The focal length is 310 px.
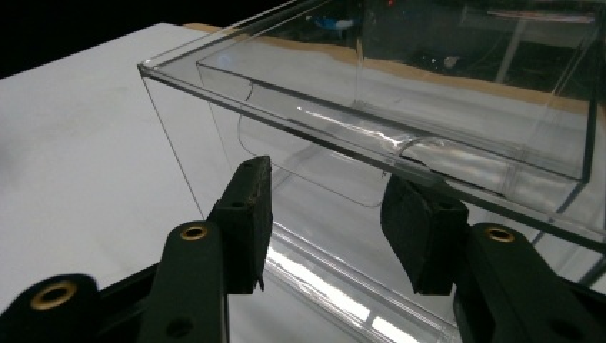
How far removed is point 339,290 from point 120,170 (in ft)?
0.67

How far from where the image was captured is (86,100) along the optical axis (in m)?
0.35

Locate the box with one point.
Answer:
[286,100]

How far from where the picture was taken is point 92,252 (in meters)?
0.20

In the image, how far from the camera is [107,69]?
0.42 metres

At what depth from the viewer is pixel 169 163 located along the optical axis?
10.28 inches

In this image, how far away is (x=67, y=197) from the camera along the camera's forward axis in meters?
0.24

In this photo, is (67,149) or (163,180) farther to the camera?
(67,149)

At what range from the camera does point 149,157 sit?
0.27 meters

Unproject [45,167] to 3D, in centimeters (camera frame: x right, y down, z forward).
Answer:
(-22.4, -0.3, 26.8)

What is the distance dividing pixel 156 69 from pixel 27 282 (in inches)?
6.44

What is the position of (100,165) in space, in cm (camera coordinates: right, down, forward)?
(-17.4, -0.5, 26.6)

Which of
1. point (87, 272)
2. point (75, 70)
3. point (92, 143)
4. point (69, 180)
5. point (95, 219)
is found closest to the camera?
point (87, 272)

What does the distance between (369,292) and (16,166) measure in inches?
12.40

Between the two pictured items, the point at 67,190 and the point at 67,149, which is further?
the point at 67,149

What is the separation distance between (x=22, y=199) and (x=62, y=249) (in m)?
0.08

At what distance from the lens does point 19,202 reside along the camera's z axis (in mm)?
239

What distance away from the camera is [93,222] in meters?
0.22
